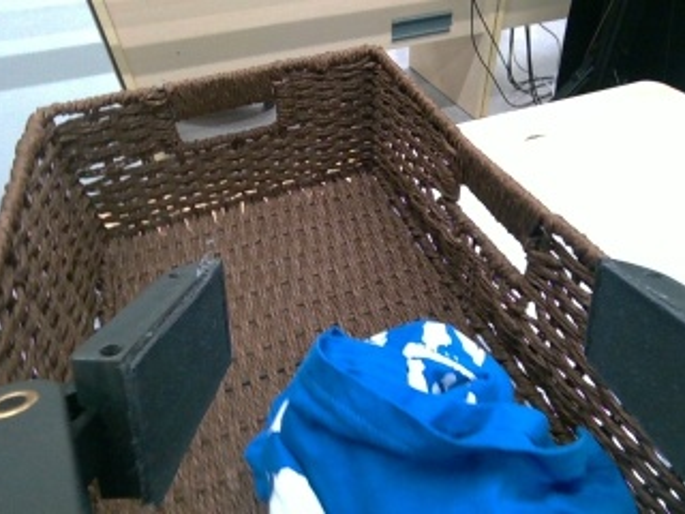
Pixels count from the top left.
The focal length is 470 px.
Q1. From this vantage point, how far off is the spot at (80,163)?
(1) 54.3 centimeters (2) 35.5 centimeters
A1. 2

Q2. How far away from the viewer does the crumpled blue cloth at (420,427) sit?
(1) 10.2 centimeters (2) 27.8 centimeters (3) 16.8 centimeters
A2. 3

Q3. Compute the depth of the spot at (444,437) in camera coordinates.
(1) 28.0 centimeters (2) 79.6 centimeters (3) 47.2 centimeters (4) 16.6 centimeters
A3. 4

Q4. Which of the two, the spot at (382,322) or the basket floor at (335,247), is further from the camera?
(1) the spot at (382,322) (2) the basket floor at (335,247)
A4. 2

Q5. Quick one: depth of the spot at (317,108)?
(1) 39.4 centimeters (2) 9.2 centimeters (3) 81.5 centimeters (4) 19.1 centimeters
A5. 1

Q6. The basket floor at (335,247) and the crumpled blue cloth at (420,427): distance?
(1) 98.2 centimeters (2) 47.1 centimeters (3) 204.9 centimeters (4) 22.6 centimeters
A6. 4

